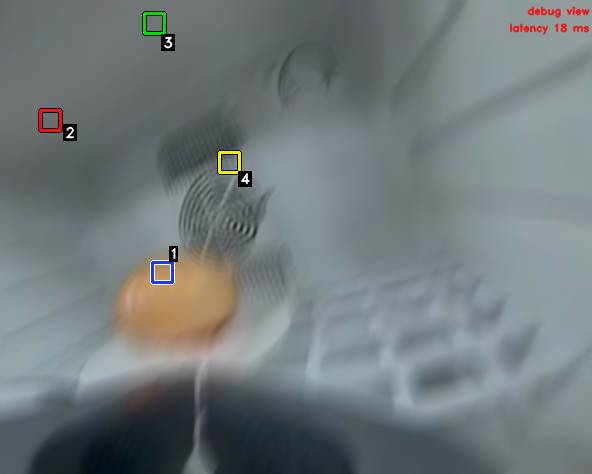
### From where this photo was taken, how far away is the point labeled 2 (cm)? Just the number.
15.4

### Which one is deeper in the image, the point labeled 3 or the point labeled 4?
point labeled 4

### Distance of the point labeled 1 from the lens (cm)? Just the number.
14.8

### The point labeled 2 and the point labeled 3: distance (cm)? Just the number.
12.9

